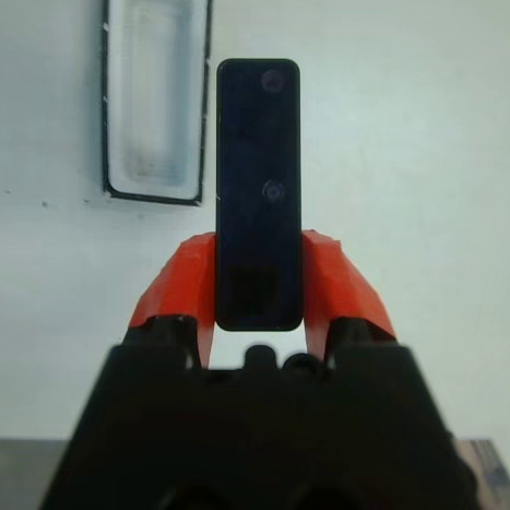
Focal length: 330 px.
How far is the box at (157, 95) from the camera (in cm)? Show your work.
Real size ≈ 4.7 cm
Endpoints: (104, 95), (205, 95)
Size in the image = 205 - 104 = 101 px
Distance = focal length × real size / size in the image = 330 × 4.7 / 101 = 15.4 cm
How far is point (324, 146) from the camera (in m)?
0.20
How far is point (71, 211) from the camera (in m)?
0.17
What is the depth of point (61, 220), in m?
0.17
